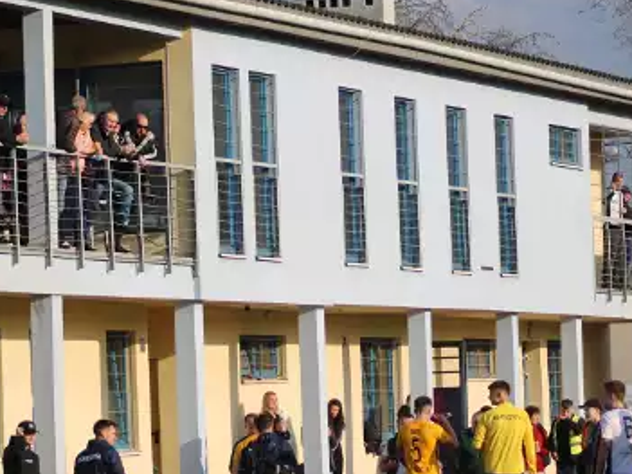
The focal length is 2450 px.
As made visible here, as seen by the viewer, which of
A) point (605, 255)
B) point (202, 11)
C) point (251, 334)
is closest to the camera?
point (202, 11)

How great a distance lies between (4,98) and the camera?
88.1 ft

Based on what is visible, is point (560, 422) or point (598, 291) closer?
point (560, 422)

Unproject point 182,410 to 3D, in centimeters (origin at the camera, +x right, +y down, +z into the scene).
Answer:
(-158, 205, 2900)

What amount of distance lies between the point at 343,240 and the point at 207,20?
4.33 m

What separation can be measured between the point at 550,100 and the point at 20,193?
1291 cm

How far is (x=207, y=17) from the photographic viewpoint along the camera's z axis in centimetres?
2886

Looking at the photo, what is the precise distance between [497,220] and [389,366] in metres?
3.11

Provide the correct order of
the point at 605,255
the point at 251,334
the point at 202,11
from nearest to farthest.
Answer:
the point at 202,11, the point at 251,334, the point at 605,255

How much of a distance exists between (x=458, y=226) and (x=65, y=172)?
9.27 meters

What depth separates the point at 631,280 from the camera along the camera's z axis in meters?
40.9

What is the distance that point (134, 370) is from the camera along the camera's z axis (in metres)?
31.4

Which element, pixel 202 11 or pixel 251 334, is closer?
pixel 202 11

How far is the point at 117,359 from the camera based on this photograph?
31237 millimetres

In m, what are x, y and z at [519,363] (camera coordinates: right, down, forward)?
(3.05, 1.89, 36.63)

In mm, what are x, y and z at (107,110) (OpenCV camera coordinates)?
(-2479, -1496, 29173)

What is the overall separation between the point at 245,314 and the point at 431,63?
14.2 ft

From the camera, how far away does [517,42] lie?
73.8 m

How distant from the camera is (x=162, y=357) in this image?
32.3m

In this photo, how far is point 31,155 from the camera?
87.3 feet

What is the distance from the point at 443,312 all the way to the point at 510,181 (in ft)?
7.35

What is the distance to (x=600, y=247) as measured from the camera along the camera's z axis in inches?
1590

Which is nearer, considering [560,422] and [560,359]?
[560,422]
